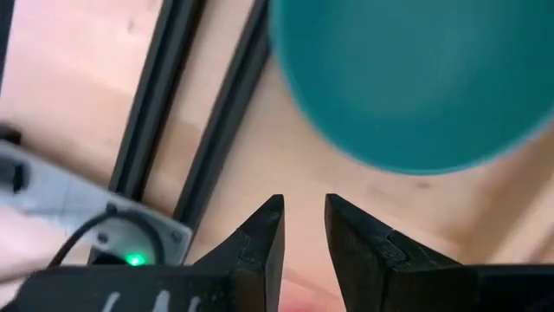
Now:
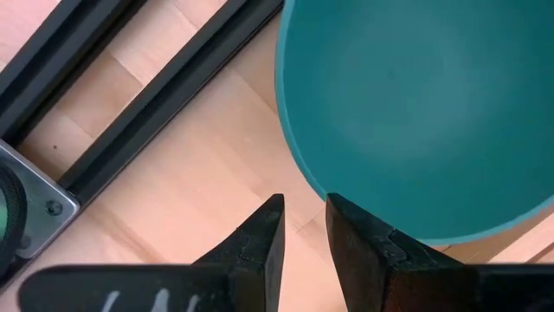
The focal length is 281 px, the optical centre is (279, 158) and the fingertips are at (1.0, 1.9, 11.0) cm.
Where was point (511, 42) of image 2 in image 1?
out of view
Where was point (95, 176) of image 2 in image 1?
[194, 205]
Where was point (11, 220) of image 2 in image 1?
[156, 254]
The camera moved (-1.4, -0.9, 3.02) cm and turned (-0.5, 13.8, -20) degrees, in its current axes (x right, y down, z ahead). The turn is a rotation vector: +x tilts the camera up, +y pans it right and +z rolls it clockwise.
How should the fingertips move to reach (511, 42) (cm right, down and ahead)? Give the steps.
Match in image 1: out of view, so can't triangulate
Depth by eye ~ 14.0 cm
Right of the camera ~ 11.7 cm
Down from the camera ~ -5.9 cm
From the fingertips = (right, down, depth) - fingertips = (11.7, -5.9, 14.0) - (1.0, 1.9, 11.0) = (10.7, -7.8, 3.0) cm
Between the fingers? no
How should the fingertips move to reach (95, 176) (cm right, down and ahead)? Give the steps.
Match in image 1: (194, 205)
Lens distortion: small
Without the rotation = (194, 205) rotated by (0.5, -13.8, 20) degrees = (102, 160)
Parallax in y = 160 - 176 = -16 px
Pixels from centre = 160 - 158 = 2 px
Depth = (focal length * move down - pixels from centre * move ahead) / parallax = (281 * (-0.9) - 2 * 3.02) / (-16) = (-252.9 - 6.04) / (-16) = -258.94 / (-16) = 16.2 cm
Right of the camera = (x - centre x) * depth / focal length = (95 - 279) * 16.2 / 281 = -10.6 cm
Down from the camera = (y - centre y) * depth / focal length = (176 - 158) * 16.2 / 281 = 1.0 cm
From the fingertips = (right, down, depth) - fingertips = (-10.6, 1.0, 16.2) - (1.0, 1.9, 11.0) = (-11.6, -0.9, 5.2) cm
Between the fingers? no
